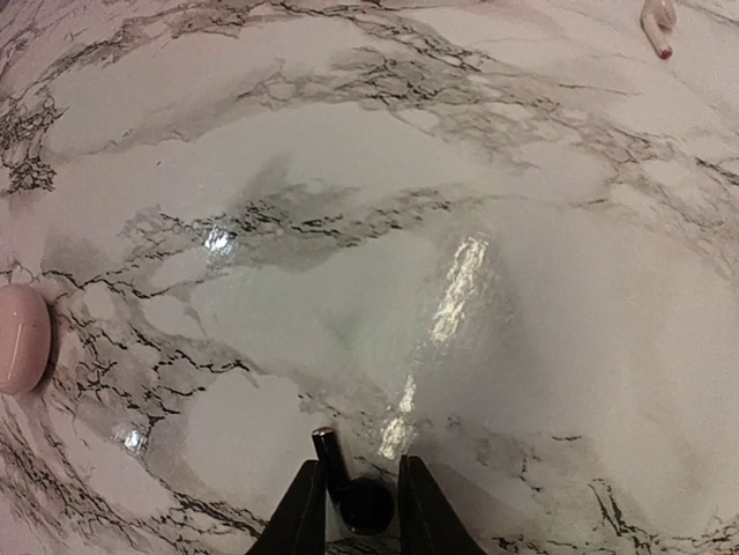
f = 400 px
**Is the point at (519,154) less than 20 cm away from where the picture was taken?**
yep

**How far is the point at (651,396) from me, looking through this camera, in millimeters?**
The camera is 86 mm from the point at (651,396).

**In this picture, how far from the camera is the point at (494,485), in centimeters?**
Its depth is about 9.0 cm.

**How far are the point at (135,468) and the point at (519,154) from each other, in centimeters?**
16.4 cm or so.

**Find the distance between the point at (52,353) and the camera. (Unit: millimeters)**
Roughly 133 mm from the viewpoint.

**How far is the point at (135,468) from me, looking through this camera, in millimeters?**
112 mm from the camera.

